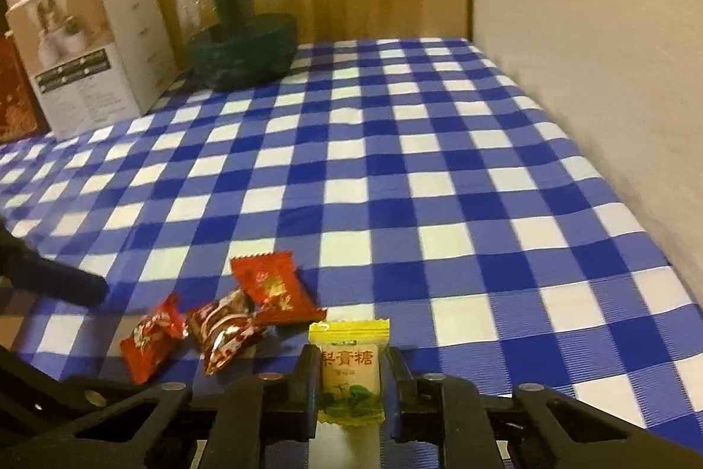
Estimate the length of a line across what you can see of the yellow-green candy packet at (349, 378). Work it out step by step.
Physical span ≈ 3.7 cm
Edge pixels: (349, 320), (349, 427)
Span in pixels = 427 − 320 = 107 px
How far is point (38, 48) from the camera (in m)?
0.362
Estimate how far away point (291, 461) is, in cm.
15.5
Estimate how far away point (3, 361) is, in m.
0.095
